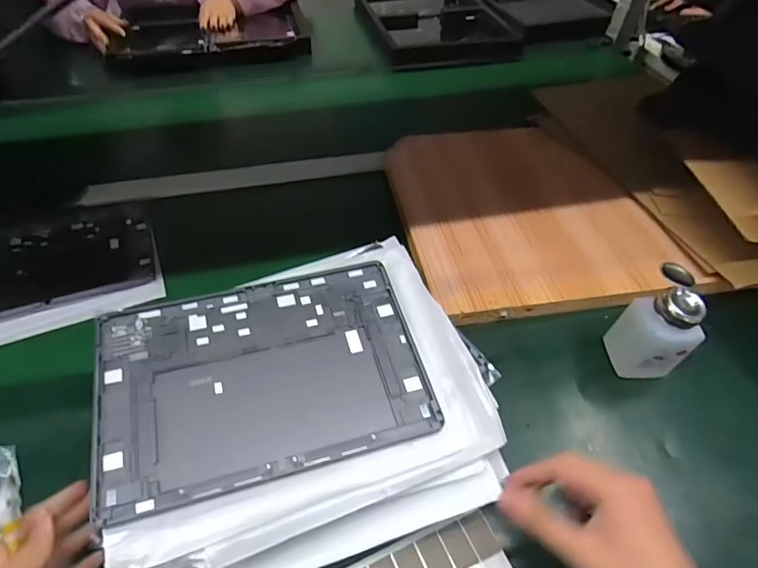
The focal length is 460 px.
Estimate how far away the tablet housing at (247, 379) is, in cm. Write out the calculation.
Opposite edges: (92, 427), (410, 336)
True size ≈ 27.2 cm
Size in pixels = sqrt((410 - 92)^2 + (427 - 336)^2) = 331 px
Depth = focal length * true size / size in pixels = 460 * 27.2 / 331 = 37.8 cm
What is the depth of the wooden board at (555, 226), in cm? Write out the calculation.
Opposite edges: (386, 154), (727, 288)
True size ≈ 50.7 cm
Size in pixels = sqrt((727 - 386)^2 + (288 - 154)^2) = 366 px
Depth = focal length * true size / size in pixels = 460 * 50.7 / 366 = 63.7 cm
